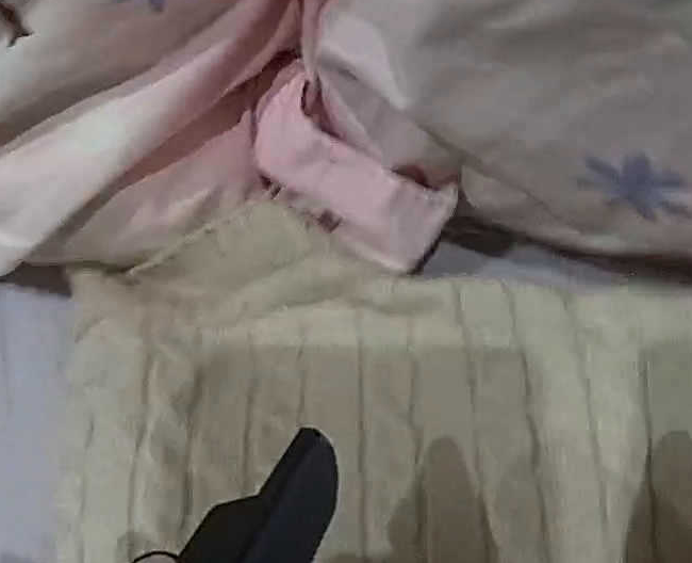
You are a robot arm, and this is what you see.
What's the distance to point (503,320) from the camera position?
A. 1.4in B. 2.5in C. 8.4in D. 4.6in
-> C.
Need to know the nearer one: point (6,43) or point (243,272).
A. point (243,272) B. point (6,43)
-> B.
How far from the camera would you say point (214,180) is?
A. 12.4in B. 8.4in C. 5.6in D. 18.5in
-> B.
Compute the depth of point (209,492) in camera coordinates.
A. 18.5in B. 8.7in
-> B.
